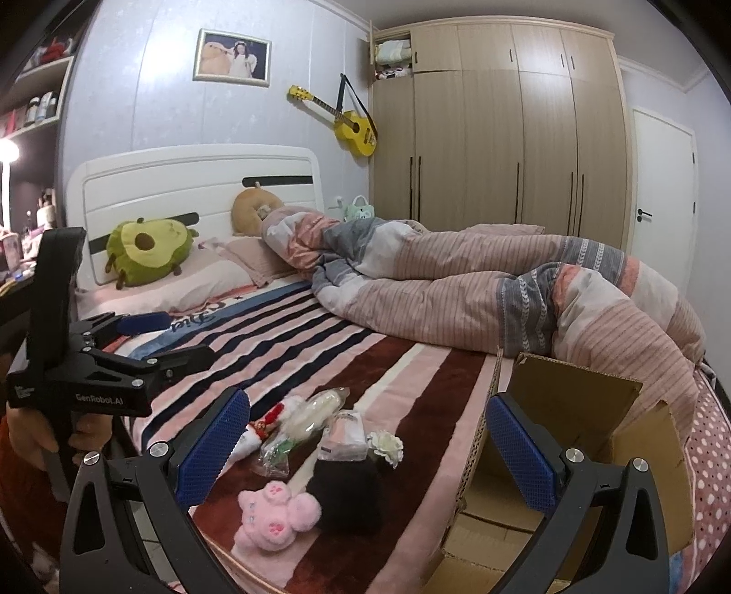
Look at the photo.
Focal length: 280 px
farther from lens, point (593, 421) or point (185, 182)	Point (185, 182).
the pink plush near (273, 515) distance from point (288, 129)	188.2 centimetres.
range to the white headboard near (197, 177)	99.9 centimetres.
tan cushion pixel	(252, 208)
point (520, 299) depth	47.6 centimetres.
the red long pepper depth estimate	Not in frame.
